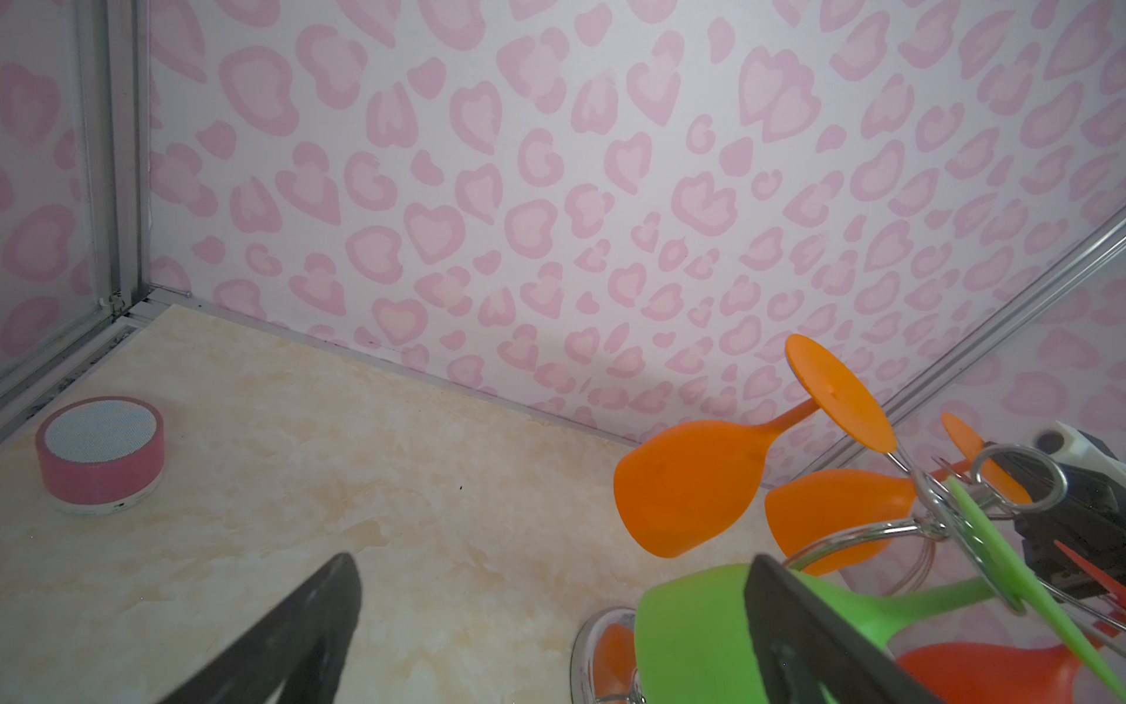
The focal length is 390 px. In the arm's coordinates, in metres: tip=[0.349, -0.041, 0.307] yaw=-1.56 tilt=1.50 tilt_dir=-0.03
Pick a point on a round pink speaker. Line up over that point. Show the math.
Round pink speaker: pixel (99, 441)
Spot straight below the gripper: below the picture
Error right in the picture ≈ -0.226 m
Error up in the picture ≈ 0.155 m
Picture right, in the arm's axes = (cos(yaw), sin(yaw)) = (cos(-1.56), sin(-1.56)) = (0.011, -1.000)
Picture up, in the arm's axes = (-sin(yaw), cos(yaw)) = (1.000, 0.011)
Move = error right × picture right + error up × picture up = -0.226 × (0.011, -1.000) + 0.155 × (1.000, 0.011) = (0.153, 0.228) m
Goal = tip + move = (0.349, -0.041) + (0.153, 0.228) = (0.502, 0.187) m
Length of the move = √(0.153² + 0.228²) = 0.275 m
Lined up before moving (within 0.02 m)? 0.275 ≥ 0.02, so no
